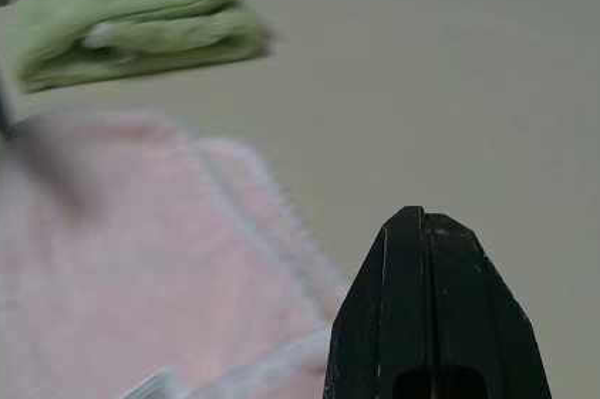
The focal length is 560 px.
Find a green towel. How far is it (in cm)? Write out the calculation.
Position in the image: (168, 16)
Endpoints: (14, 39), (239, 5)
Size in the image = sqrt((239 - 14)^2 + (39 - 5)^2) = 228 px
Physical size: about 16.8 cm
Depth = focal length * physical size / size in the image = 560 * 16.8 / 228 = 41.3 cm
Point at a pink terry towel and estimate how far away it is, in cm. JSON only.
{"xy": [147, 250], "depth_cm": 23.6}
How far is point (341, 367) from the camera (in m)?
0.081
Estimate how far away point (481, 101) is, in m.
0.380
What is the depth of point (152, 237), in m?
0.243
